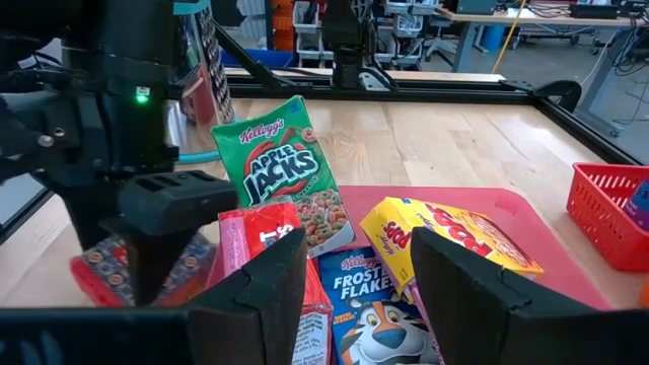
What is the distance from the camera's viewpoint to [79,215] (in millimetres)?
207

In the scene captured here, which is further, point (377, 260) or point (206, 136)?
point (206, 136)

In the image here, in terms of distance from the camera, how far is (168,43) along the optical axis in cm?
20.1

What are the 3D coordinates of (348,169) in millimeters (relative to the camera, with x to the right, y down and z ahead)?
(29, -19, 431)

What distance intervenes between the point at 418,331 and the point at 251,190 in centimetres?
14.9

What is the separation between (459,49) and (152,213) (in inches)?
102.54

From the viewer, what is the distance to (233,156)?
24.5 centimetres

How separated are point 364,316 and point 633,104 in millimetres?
3604

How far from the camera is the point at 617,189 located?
1.191 feet

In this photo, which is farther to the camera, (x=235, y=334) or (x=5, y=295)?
(x=5, y=295)

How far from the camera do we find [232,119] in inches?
18.44

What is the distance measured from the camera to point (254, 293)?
0.06 meters

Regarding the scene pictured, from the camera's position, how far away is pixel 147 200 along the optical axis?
0.523 ft

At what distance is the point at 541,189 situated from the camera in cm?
41.3

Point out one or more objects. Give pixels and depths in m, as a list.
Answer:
- red packet (266, 233): 0.164 m

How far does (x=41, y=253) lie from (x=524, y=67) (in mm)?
4059

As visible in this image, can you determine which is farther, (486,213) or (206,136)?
(206,136)

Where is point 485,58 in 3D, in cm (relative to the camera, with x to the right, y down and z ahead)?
(174.1, -138.1, 356.6)
